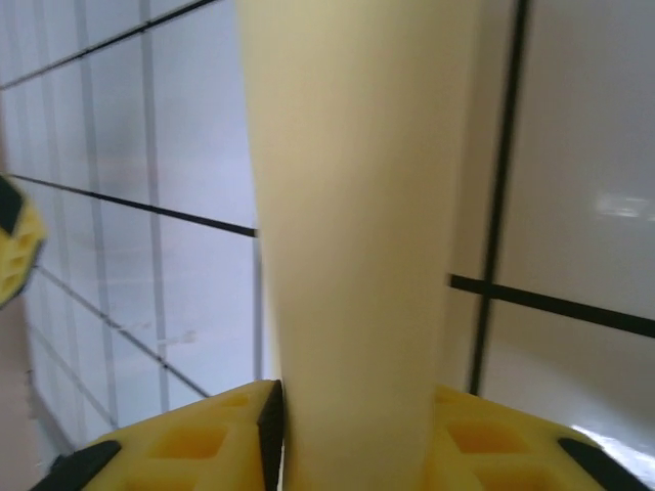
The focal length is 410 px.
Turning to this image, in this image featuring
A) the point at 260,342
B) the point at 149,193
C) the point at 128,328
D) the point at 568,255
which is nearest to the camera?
the point at 568,255

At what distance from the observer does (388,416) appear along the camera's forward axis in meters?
0.067

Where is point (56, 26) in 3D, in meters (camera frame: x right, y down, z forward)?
(-0.212, -0.176, 0.314)

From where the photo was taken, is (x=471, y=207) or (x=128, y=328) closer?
(x=471, y=207)

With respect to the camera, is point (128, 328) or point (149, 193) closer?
point (149, 193)

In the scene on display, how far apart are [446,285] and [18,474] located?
79.5cm

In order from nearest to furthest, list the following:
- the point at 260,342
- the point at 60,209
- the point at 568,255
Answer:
1. the point at 568,255
2. the point at 260,342
3. the point at 60,209

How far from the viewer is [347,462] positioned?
0.221ft

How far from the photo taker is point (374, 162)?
6.6cm

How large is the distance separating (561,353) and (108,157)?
289 mm

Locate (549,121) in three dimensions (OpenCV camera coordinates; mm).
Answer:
(52, -30, 94)

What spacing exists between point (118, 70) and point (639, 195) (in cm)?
27.5

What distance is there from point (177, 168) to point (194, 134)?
2.6cm

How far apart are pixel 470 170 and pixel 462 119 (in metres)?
0.014

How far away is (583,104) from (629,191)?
0.071 ft

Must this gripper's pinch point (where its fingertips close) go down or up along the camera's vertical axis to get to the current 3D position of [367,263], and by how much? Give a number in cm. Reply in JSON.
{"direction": "up", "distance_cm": 3.2}

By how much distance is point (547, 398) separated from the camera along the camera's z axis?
0.103 meters

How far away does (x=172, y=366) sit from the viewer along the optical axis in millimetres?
253

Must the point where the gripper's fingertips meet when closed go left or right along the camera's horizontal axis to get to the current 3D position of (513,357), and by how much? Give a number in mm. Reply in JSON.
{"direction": "right", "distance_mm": 48}

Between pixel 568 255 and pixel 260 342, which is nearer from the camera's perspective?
pixel 568 255

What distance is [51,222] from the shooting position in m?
0.401

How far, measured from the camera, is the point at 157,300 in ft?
0.836

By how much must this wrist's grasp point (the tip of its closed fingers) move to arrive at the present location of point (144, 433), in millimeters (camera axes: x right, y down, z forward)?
(-32, -4, -27)

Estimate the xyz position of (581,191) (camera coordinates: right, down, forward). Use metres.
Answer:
(0.058, -0.013, 0.092)

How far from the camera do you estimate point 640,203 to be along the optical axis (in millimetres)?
85

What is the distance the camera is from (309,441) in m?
0.071

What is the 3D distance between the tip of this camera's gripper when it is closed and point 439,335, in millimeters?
44
